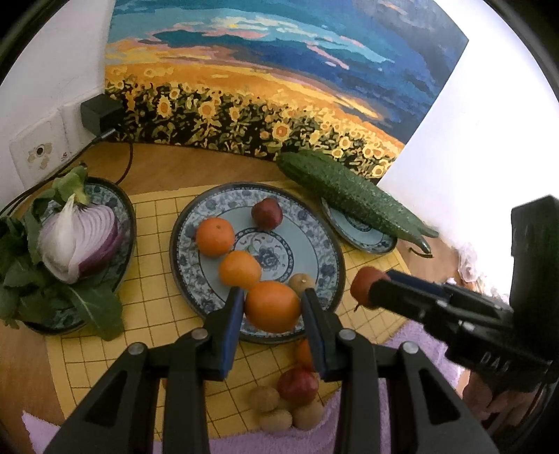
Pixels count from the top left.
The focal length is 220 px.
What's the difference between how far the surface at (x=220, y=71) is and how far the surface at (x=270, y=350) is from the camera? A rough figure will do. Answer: 0.03 metres.
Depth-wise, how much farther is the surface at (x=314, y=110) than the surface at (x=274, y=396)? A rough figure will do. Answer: 0.13 metres.
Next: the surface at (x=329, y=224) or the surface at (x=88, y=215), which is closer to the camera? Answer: The surface at (x=88, y=215).
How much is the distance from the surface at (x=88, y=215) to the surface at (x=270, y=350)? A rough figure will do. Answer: 0.19 metres.
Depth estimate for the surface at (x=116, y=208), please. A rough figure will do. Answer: 0.18 metres.
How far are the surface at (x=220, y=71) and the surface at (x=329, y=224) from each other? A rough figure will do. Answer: 0.25 metres.
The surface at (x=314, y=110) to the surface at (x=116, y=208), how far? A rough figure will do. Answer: 0.28 metres.
